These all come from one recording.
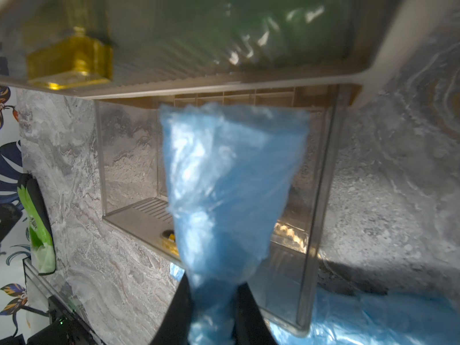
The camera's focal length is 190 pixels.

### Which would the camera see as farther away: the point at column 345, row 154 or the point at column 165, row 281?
point at column 165, row 281

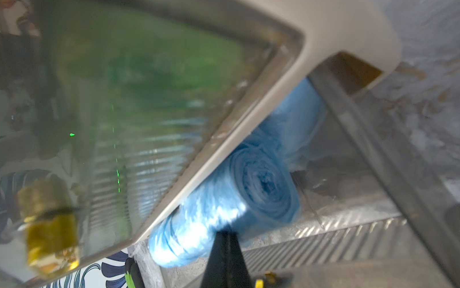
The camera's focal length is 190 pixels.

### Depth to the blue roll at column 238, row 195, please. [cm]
8.6

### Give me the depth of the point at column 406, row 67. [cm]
9.2

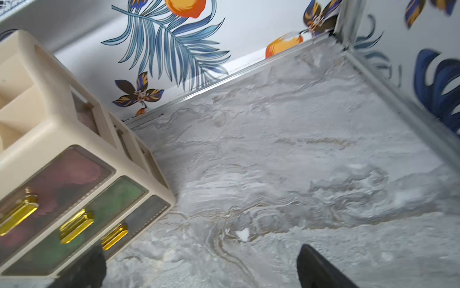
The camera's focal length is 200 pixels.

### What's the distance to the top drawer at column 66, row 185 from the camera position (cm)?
20.5

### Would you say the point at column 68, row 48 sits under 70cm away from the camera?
yes

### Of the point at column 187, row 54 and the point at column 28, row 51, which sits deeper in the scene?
point at column 187, row 54

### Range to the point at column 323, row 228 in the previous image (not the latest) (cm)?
13.3

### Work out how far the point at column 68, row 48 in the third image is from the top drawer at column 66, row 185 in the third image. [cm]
30.7

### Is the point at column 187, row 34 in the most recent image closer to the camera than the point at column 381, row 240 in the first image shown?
no

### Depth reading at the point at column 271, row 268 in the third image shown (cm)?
29.4

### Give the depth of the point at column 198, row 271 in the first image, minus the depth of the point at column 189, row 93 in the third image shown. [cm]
-43.8

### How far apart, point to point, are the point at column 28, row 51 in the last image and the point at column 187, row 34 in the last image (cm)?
28.4

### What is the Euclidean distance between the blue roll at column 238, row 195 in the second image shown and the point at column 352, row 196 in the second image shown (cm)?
7.7

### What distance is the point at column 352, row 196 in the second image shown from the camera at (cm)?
11.7

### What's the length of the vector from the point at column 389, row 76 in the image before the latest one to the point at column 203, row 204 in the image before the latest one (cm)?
11.3

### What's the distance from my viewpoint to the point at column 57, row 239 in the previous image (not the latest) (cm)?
7.9

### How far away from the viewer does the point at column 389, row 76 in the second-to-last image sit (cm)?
9.7

